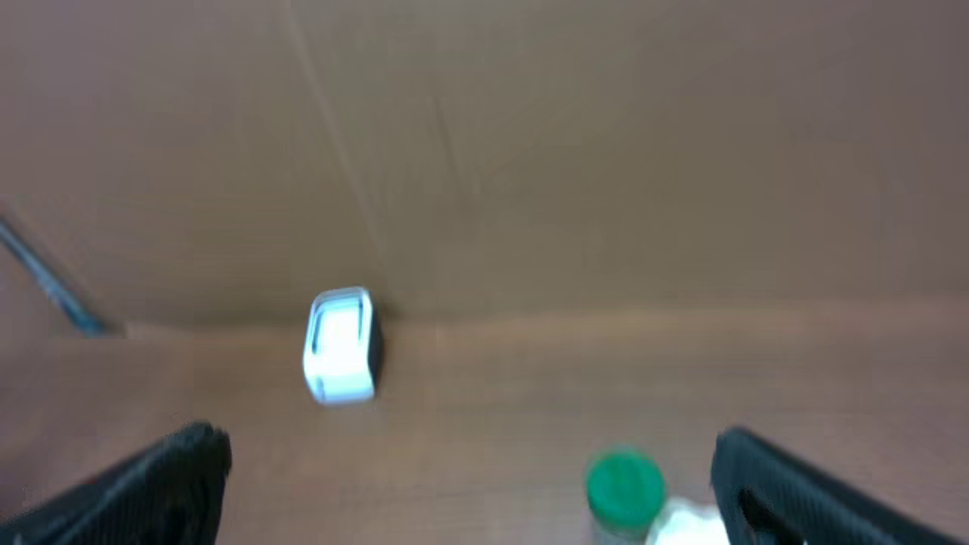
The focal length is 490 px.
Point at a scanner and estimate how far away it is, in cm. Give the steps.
Pixel: (341, 347)
Edges: (305, 346), (383, 346)
Apparent span = 383 − 305 = 78 px
Actual span ≈ 10.6 cm
Depth = focal length × actual span / apparent span = 490 × 10.6 / 78 = 66.6 cm
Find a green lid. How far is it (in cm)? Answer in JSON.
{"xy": [624, 488], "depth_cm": 40.9}
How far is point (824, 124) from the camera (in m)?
0.51
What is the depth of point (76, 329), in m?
1.01
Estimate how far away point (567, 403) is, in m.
0.59
